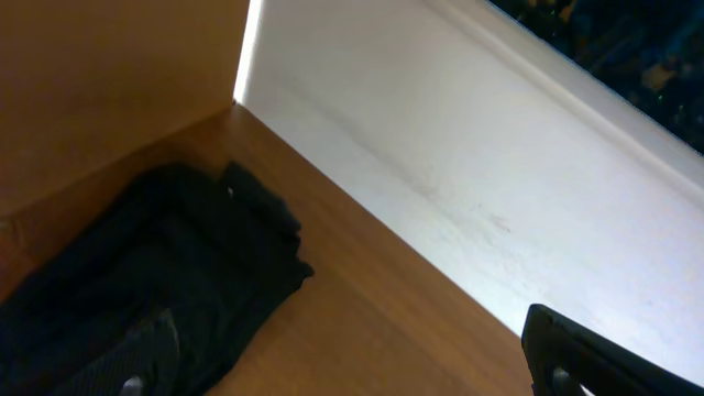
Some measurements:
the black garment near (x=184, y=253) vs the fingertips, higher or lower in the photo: higher
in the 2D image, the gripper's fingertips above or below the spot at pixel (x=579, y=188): below
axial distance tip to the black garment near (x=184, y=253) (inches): 11.6
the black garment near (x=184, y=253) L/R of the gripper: left
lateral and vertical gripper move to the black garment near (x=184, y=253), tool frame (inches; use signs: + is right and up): [-8.2, -7.2]
